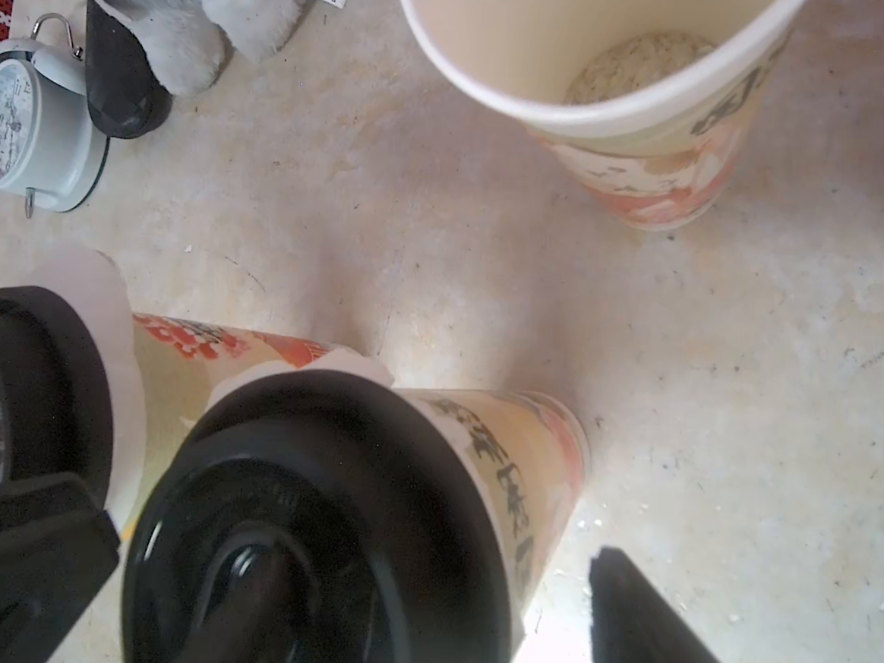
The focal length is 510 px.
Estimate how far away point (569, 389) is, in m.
0.26
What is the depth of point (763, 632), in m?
0.21
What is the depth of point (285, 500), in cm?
9.5
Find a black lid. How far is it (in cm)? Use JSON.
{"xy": [311, 468], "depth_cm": 9.0}
